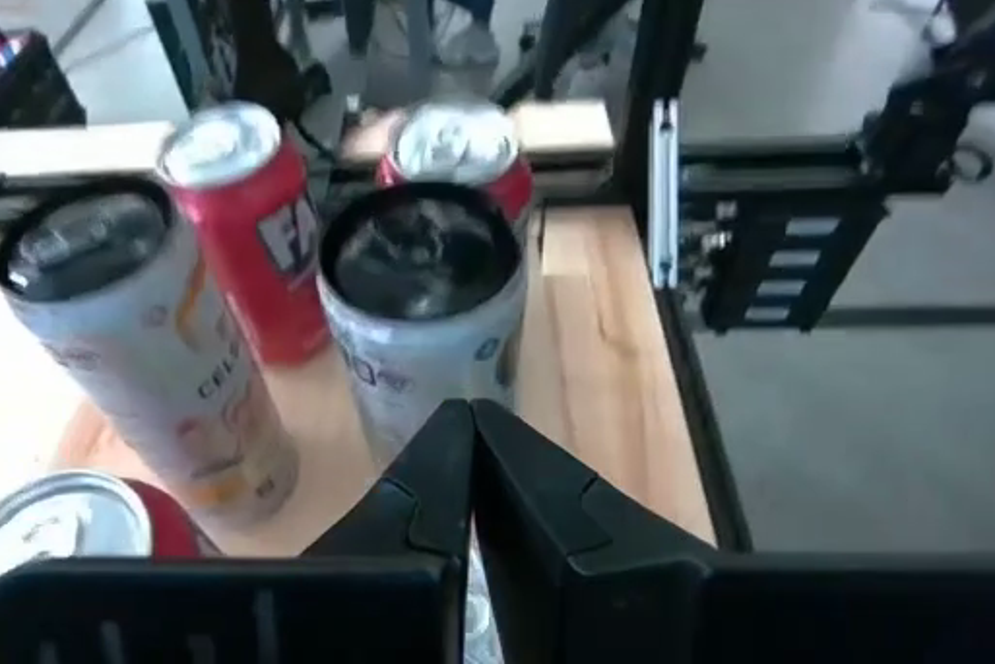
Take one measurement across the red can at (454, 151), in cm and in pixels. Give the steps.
Physical size ≈ 5.9 cm
Edge pixels: (399, 129), (532, 183)
Apparent size = √((532 − 399)² + (183 − 129)²) = 144 px
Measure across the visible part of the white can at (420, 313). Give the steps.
Physical size ≈ 5.2 cm
Edge pixels: (336, 341), (526, 278)
Apparent size = √((526 − 336)² + (341 − 278)²) = 200 px
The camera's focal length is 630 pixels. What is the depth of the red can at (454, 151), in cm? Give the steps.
Distance from the camera = focal length × physical size ÷ apparent size = 630 × 5.9 ÷ 144 = 25.8 cm
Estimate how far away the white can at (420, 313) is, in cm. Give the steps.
Distance from the camera = focal length × physical size ÷ apparent size = 630 × 5.2 ÷ 200 = 16.4 cm
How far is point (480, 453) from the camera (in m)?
0.09
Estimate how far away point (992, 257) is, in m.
1.59
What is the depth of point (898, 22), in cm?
245.5
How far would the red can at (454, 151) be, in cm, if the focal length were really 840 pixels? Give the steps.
Distance from the camera = focal length × physical size ÷ apparent size = 840 × 5.9 ÷ 144 = 34.4 cm
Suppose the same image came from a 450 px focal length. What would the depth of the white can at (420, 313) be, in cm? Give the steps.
Distance from the camera = focal length × physical size ÷ apparent size = 450 × 5.2 ÷ 200 = 11.7 cm
